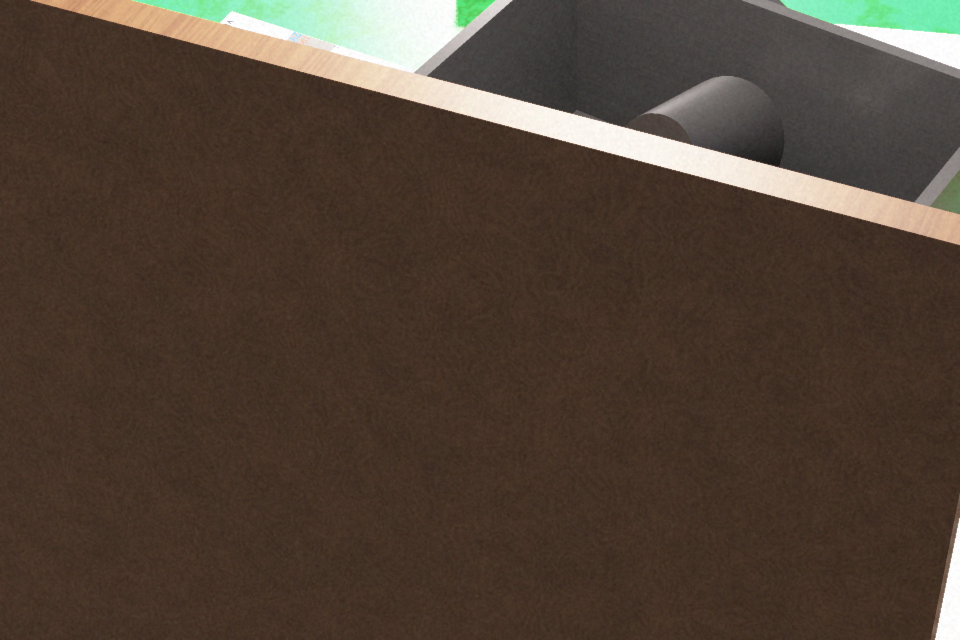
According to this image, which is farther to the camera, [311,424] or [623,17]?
[623,17]

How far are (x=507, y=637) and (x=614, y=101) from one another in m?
0.619

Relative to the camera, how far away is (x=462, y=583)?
1.275 meters

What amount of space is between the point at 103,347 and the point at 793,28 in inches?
24.48

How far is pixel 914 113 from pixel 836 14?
0.326 metres

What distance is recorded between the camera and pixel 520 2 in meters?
1.654

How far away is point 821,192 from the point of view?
981 mm

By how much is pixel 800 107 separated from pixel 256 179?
66.2cm

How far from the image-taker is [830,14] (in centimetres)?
190.8

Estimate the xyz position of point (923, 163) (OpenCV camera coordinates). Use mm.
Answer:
(334, -118, 1627)

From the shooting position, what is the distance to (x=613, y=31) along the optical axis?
5.686 ft

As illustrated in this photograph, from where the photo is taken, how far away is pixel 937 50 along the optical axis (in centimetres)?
186.6

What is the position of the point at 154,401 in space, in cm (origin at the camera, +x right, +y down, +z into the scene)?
(-19.4, 4.8, 128.6)

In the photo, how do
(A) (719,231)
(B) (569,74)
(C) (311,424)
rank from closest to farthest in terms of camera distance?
(A) (719,231)
(C) (311,424)
(B) (569,74)

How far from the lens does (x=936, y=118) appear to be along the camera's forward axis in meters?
1.594

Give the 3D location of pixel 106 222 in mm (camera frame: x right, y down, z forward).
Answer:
(-206, -54, 1195)

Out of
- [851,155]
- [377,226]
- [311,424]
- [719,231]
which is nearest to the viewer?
[719,231]

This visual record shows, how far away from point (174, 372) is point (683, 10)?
60.0cm

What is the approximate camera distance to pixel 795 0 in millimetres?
1925

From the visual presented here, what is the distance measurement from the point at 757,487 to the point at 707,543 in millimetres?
60

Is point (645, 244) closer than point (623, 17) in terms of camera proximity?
Yes

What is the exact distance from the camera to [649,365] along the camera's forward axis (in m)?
1.087
